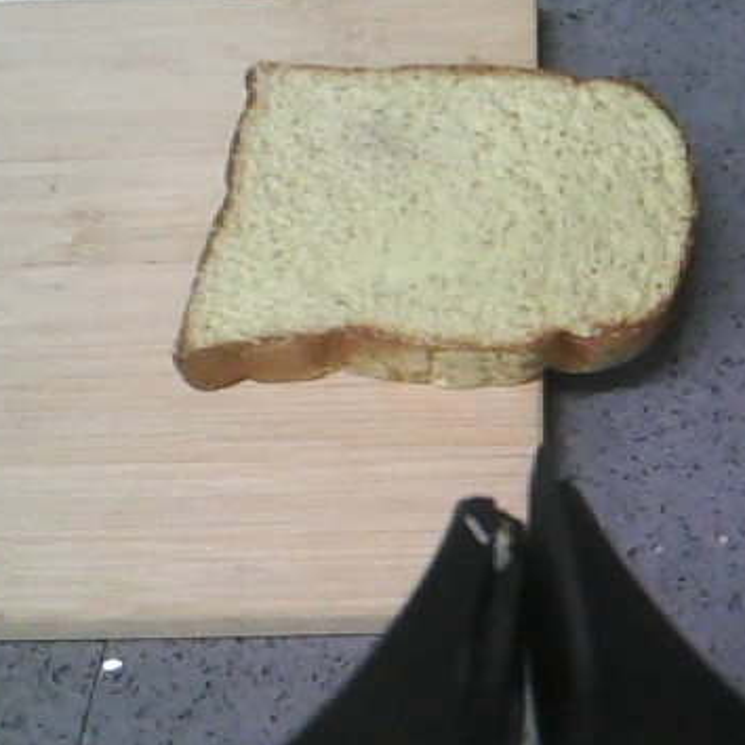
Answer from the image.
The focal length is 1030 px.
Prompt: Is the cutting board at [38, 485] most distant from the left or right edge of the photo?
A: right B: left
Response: A

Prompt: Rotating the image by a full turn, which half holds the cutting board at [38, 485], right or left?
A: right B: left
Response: B

